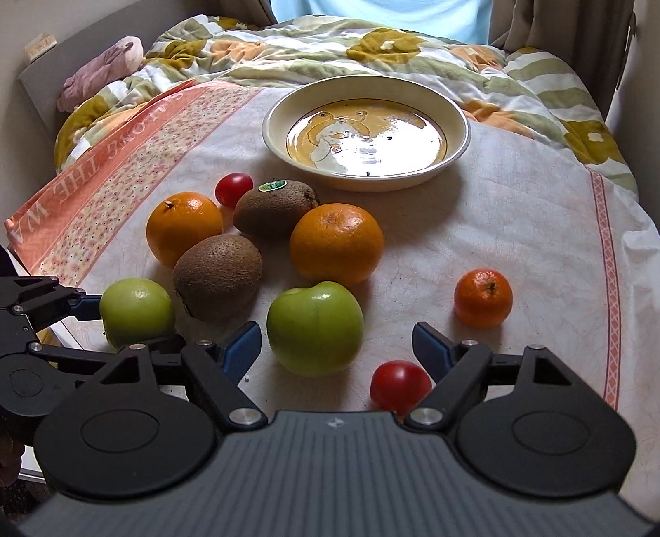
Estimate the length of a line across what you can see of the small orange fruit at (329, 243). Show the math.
Actual size ≈ 5.8 cm
Endpoints: (290, 239), (383, 249)
Size in pixels = √((383 − 290)² + (249 − 239)²) = 94 px
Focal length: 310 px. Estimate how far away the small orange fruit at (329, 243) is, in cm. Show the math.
Distance = focal length × actual size ÷ size in pixels = 310 × 5.8 ÷ 94 = 19.1 cm
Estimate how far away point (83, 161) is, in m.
0.29
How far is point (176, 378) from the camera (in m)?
0.08
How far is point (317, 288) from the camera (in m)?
0.16
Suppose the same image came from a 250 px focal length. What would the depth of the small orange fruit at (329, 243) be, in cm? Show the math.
Distance = focal length × actual size ÷ size in pixels = 250 × 5.8 ÷ 94 = 15.4 cm
